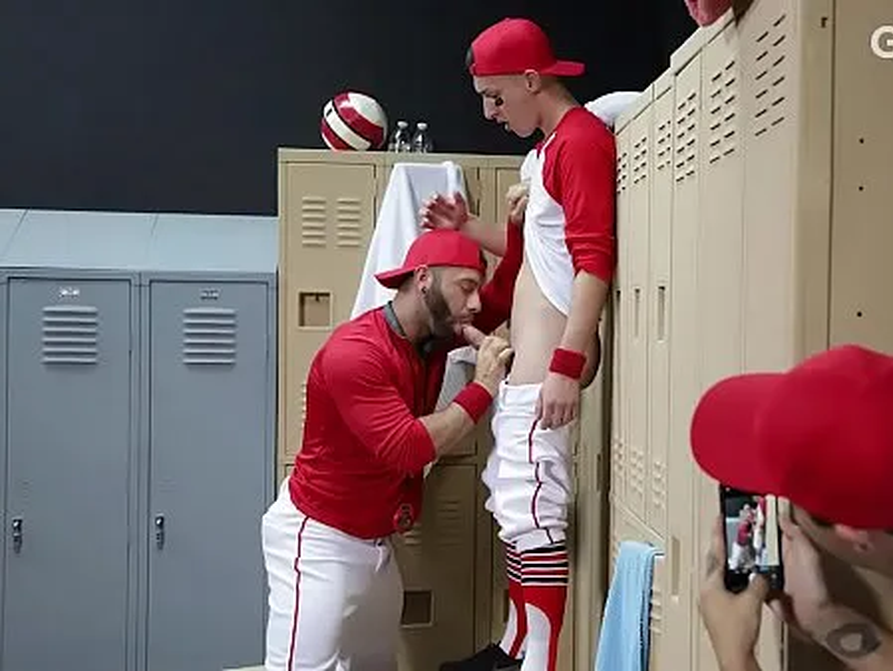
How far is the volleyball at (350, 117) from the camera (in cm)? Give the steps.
Endpoints: (320, 123), (388, 123)
Physical span ≈ 20.7 cm
Apparent span = 388 - 320 = 68 px
Focal length ≈ 1270 px
Depth = focal length × physical span / apparent span = 1270 × 20.7 / 68 = 386.6 cm
